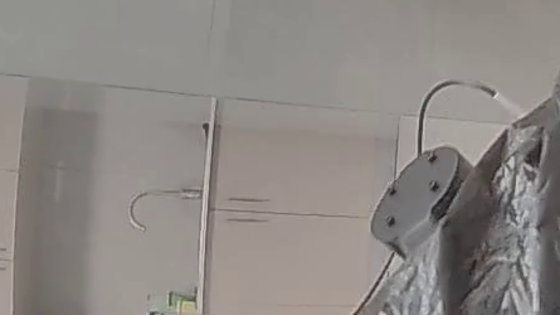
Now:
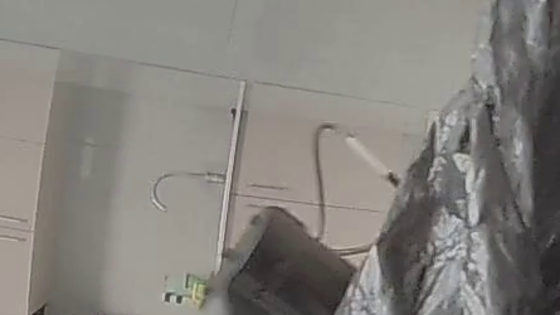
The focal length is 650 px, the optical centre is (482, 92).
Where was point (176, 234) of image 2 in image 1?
[156, 252]
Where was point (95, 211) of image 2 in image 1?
[72, 234]
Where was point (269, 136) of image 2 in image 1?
[243, 150]
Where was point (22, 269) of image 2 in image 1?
[3, 297]
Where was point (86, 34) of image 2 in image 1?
[65, 61]
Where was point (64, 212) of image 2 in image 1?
[42, 238]
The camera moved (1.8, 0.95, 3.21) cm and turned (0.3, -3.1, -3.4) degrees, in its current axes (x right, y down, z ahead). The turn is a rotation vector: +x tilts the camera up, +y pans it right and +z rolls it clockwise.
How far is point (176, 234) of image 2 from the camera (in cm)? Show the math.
Match in image 1: (156, 252)
Lens distortion: too large to triangulate
Depth ≈ 269.7 cm
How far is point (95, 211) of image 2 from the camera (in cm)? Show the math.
Match in image 1: (72, 234)
Lens distortion: too large to triangulate
Depth ≈ 258.4 cm
